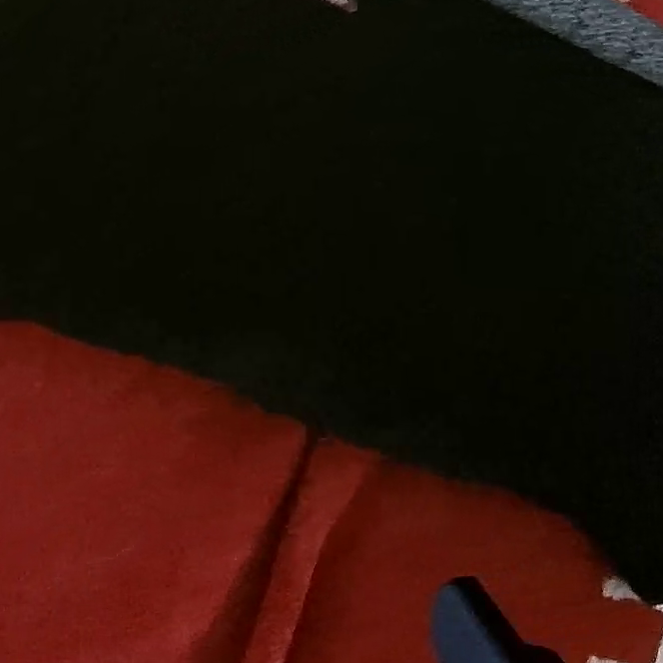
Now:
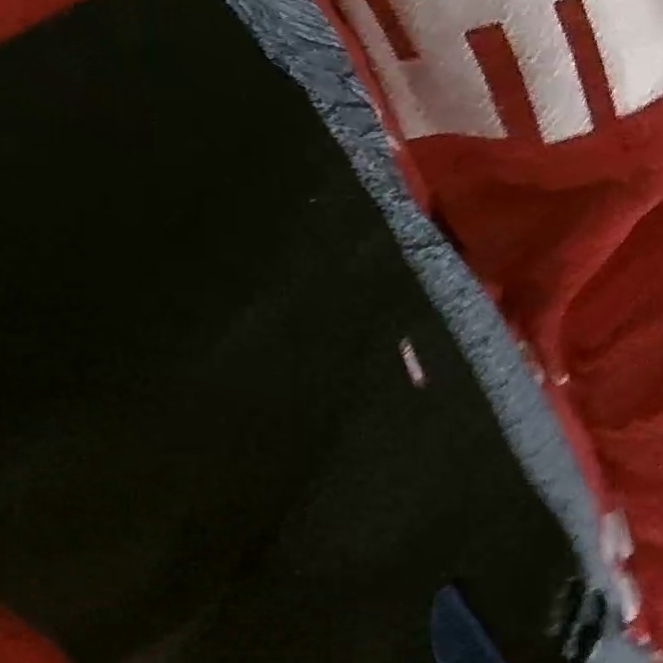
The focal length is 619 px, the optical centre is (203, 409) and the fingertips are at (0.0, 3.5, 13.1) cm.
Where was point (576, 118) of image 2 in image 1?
out of view
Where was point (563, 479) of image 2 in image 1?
[660, 48]
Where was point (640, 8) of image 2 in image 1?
out of view
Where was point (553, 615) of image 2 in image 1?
out of view
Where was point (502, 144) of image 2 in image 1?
out of view
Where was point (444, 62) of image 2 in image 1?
out of view
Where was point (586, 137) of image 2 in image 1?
out of view
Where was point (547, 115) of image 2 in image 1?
out of view
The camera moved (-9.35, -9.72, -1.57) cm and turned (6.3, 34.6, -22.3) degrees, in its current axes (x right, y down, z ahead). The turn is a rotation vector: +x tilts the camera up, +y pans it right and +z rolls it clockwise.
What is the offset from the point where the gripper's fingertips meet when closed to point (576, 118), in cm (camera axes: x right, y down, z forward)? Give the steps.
Same point in image 1: out of view, so can't triangulate
Depth by eye ≈ 19.7 cm
Right of the camera ≈ 15.1 cm
Down from the camera ≈ -11.8 cm
From the fingertips = (right, down, depth) - fingertips = (15.1, -11.8, 19.7) - (0.0, 3.5, 13.1) = (15.1, -15.3, 6.6) cm
Between the fingers? no
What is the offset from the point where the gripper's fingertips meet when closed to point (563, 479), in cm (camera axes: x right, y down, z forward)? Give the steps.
Same point in image 1: (660, 48)
Lens distortion: too large to triangulate
Depth by eye ≈ 27.1 cm
Right of the camera ≈ 18.0 cm
Down from the camera ≈ 3.5 cm
From the fingertips = (right, down, depth) - fingertips = (18.0, 3.5, 27.1) - (0.0, 3.5, 13.1) = (18.0, 0.0, 14.0) cm
Between the fingers? no
